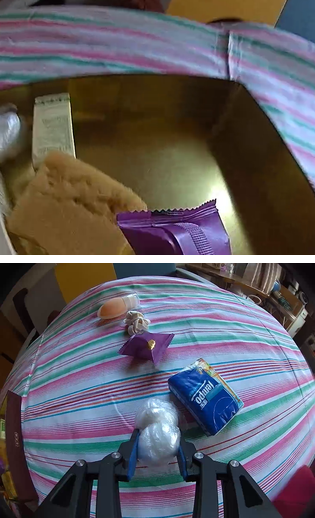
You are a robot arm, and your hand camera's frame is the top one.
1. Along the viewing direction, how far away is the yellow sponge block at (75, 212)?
Relative to the camera, the yellow sponge block at (75, 212) sits at a depth of 131 millimeters.
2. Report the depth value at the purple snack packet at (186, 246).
As far as I can tell, the purple snack packet at (186, 246) is 90 millimeters from the camera.
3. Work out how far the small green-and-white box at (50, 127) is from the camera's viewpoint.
The small green-and-white box at (50, 127) sits 183 millimeters from the camera.
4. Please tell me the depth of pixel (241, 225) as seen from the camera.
The z-distance from the camera to pixel (241, 225) is 195 millimeters.
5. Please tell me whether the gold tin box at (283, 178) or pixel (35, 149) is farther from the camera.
Checking the gold tin box at (283, 178) against pixel (35, 149), the farther from the camera turns out to be the gold tin box at (283, 178).
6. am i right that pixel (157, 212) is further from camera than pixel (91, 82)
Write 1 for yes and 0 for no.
0
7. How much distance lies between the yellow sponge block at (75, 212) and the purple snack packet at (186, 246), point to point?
The yellow sponge block at (75, 212) and the purple snack packet at (186, 246) sit about 69 millimeters from each other.
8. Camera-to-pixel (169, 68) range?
The range from the camera to pixel (169, 68) is 342 millimeters.
